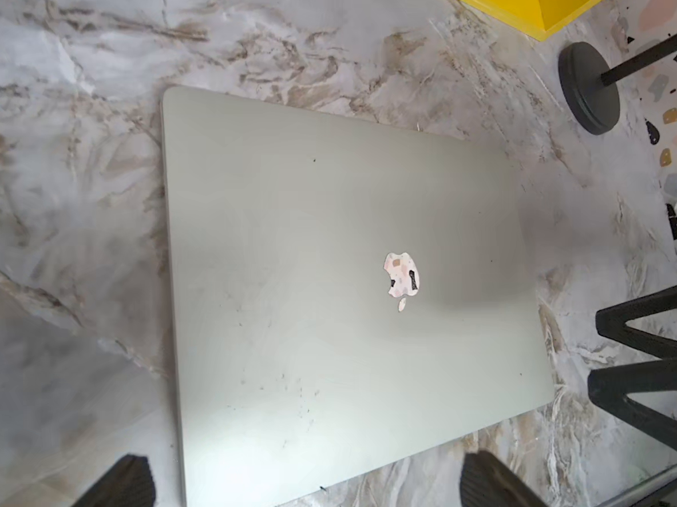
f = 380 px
the point at column 196, row 76 z distance from camera (mm):
222
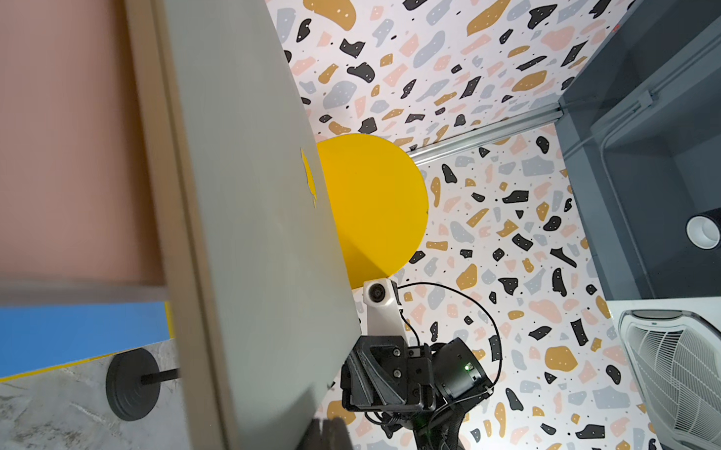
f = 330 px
the point at column 431, row 268 z distance from camera (mm):
775
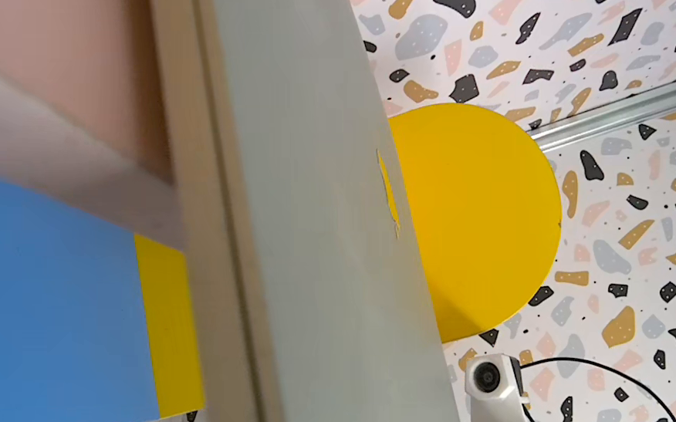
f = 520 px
the point at column 654, row 352 z distance from camera (mm):
667
